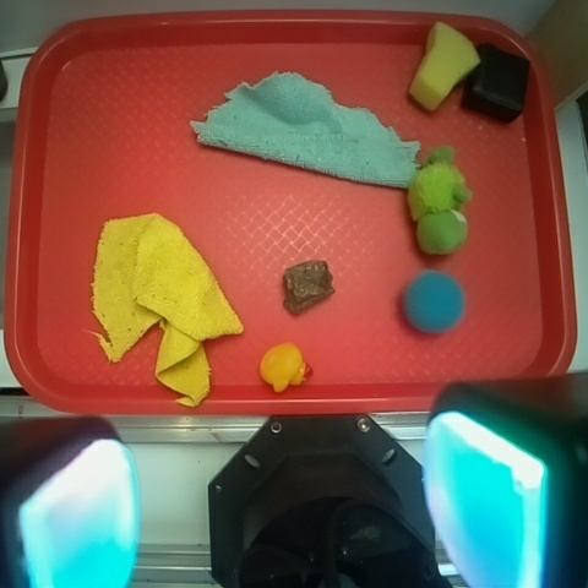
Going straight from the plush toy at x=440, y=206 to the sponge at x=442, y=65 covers 4.4 inches.
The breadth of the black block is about 1.8 inches.
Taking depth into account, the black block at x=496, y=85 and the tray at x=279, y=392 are 10.9 inches apart.
